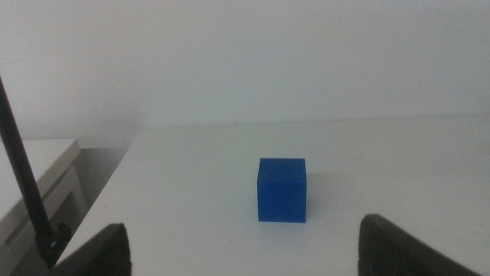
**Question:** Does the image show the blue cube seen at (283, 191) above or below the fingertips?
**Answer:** above

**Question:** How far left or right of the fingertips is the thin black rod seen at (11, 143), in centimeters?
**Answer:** left by 24.7 centimeters

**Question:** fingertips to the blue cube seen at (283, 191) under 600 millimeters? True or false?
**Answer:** true

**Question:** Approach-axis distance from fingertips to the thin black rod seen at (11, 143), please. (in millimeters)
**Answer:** 288 millimeters

